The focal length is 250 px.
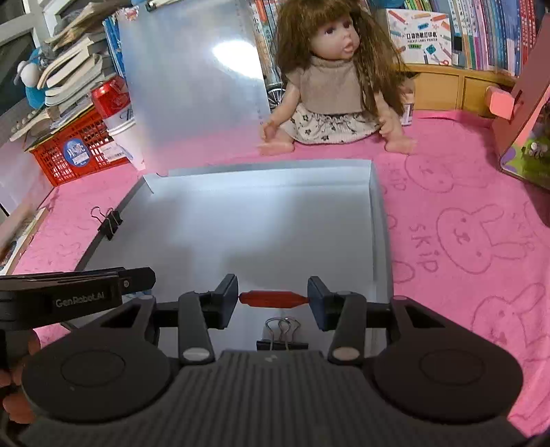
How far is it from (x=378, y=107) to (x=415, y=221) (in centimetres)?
16.0

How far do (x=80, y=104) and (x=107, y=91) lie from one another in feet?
0.416

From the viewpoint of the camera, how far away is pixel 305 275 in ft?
0.668

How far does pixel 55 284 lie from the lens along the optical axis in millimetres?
90

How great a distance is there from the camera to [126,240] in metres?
0.279

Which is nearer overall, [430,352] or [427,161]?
[430,352]

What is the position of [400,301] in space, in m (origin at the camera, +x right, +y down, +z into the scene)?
(0.047, 0.030, 0.081)

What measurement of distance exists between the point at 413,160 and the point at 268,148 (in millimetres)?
195

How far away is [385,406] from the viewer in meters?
0.037

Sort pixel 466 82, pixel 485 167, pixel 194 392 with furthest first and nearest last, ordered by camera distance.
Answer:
pixel 466 82, pixel 485 167, pixel 194 392

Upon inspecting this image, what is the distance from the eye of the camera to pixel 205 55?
332 mm

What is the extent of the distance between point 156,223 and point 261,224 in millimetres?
135

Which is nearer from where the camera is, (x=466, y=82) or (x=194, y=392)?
(x=194, y=392)

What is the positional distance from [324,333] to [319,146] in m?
0.253

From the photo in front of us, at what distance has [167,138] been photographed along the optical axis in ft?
1.253

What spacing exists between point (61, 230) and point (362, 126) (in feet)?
1.771

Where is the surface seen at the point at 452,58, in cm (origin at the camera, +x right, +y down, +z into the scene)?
(30.6, -27.2, 28.9)

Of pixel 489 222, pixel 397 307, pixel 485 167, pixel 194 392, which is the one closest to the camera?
pixel 194 392

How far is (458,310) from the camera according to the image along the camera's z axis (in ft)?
0.495

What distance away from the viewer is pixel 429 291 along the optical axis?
17.0 centimetres

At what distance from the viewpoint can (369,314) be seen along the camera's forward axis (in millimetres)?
85

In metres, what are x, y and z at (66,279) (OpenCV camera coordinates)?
(-0.111, 0.033, 0.103)

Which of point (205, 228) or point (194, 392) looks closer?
point (194, 392)
